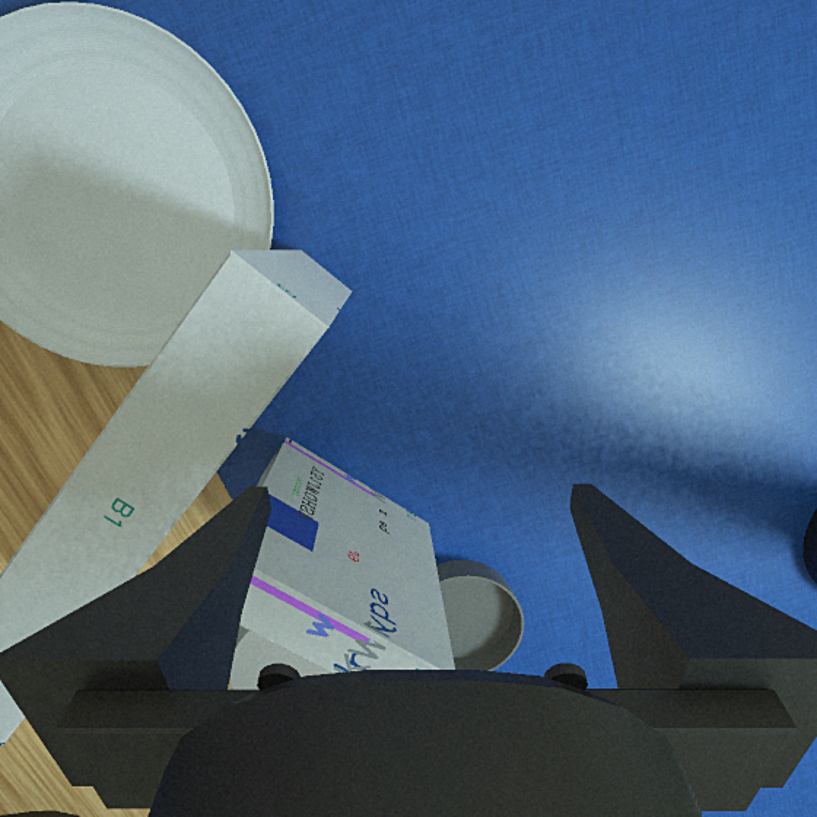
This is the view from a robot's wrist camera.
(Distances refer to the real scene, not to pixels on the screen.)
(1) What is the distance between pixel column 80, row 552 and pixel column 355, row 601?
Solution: 8.8 cm
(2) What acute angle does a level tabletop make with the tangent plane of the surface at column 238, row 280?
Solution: 0 deg
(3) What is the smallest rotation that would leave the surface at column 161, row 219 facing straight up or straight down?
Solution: 0 deg
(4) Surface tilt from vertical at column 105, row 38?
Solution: 63 deg
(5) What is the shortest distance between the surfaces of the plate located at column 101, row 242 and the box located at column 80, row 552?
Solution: 0.4 cm
